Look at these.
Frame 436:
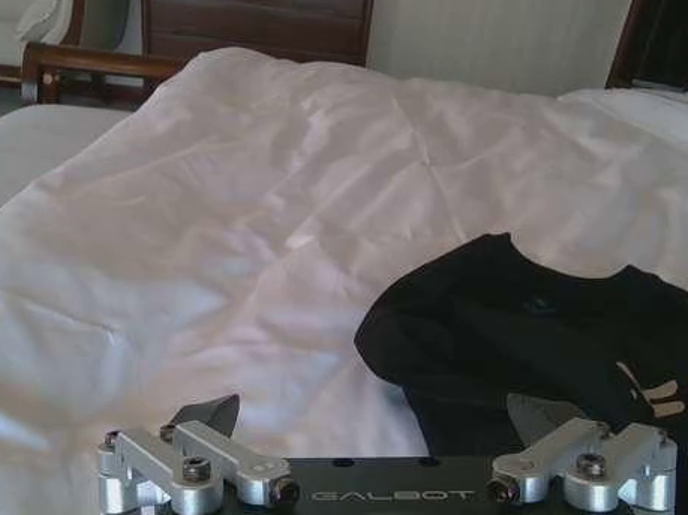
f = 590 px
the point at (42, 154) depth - 1.25 metres
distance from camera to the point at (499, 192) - 0.82 metres
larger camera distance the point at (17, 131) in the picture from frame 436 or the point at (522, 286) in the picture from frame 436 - The point at (17, 131) in the picture from frame 436
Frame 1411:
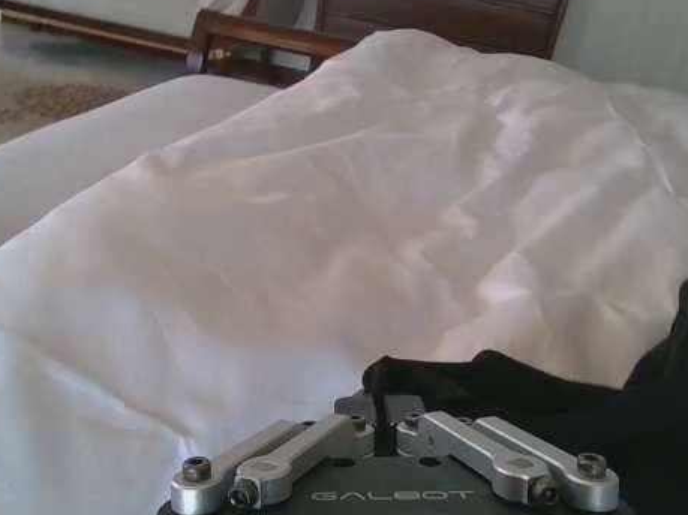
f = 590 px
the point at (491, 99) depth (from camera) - 0.97 metres
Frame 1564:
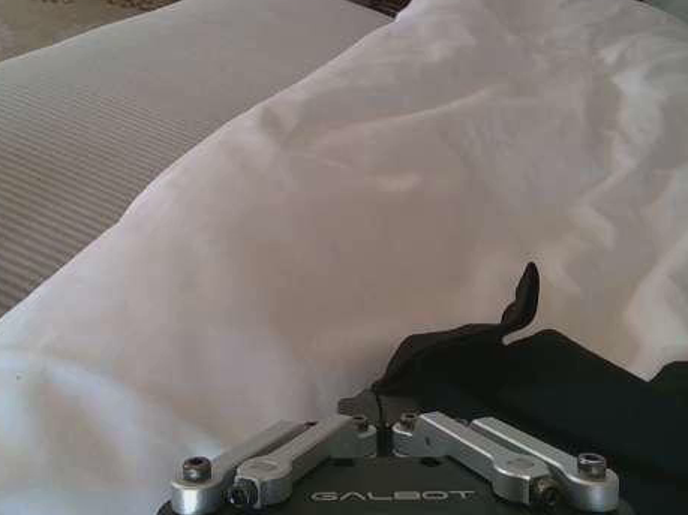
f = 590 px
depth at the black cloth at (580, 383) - 0.26 metres
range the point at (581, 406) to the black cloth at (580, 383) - 0.01 metres
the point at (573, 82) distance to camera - 0.67 metres
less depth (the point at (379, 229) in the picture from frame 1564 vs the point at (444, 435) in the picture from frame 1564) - The point at (444, 435) in the picture from frame 1564
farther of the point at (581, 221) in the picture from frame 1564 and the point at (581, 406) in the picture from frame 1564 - The point at (581, 221) in the picture from frame 1564
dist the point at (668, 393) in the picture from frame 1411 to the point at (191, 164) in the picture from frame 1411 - 0.34 metres
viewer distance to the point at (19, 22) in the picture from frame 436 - 2.82 metres
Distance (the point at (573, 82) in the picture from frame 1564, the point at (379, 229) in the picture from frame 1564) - 0.47 metres
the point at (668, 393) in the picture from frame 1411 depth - 0.27 metres
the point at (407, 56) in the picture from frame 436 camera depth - 3.50 metres
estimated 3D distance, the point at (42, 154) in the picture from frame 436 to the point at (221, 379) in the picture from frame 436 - 1.05 metres
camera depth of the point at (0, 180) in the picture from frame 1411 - 0.80 metres
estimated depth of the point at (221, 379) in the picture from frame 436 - 0.40 metres
